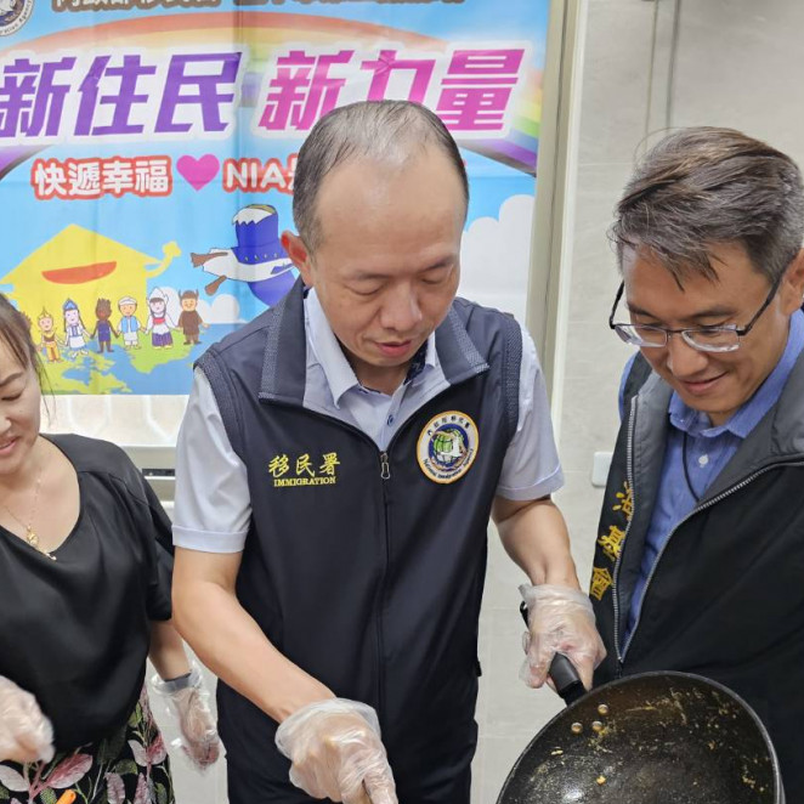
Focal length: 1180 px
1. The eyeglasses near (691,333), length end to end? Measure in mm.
Around 168 millimetres
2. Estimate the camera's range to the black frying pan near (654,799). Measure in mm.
Around 1264 millimetres
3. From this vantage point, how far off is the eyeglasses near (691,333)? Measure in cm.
Around 131.9 centimetres
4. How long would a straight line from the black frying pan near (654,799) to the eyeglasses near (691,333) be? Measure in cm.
Around 51.4 centimetres
